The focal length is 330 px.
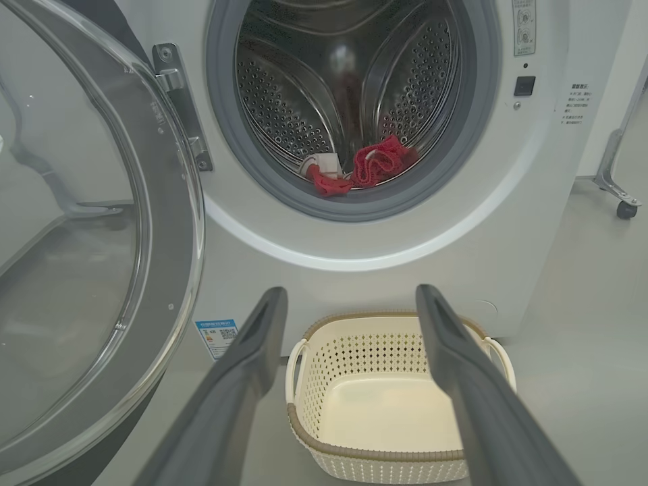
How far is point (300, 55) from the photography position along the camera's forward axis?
664 millimetres

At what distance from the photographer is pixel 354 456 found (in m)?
0.36

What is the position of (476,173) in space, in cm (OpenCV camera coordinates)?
(20.1, -9.2, 42.4)

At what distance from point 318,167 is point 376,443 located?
0.43 meters

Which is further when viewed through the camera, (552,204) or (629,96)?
(629,96)

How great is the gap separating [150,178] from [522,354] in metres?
0.73

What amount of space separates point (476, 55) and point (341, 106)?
1.229 feet

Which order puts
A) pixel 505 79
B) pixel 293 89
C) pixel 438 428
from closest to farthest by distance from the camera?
1. pixel 505 79
2. pixel 438 428
3. pixel 293 89

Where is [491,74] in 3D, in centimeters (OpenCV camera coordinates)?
(18.7, -18.9, 35.8)

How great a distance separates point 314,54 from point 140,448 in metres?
0.74

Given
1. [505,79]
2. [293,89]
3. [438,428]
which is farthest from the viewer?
[293,89]

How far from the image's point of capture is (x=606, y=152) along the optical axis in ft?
3.27

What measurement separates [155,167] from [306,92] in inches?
19.01

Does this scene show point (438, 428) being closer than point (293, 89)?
Yes

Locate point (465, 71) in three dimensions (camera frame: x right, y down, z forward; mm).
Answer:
(171, -208, 390)

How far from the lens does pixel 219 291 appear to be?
0.54 meters

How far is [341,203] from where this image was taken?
46.3 centimetres

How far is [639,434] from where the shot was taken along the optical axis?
0.51 meters

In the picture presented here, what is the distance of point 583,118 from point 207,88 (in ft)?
1.43

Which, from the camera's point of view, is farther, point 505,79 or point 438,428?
point 438,428

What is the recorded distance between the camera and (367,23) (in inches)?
23.71

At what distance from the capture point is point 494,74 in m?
0.36

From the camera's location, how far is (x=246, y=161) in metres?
0.43
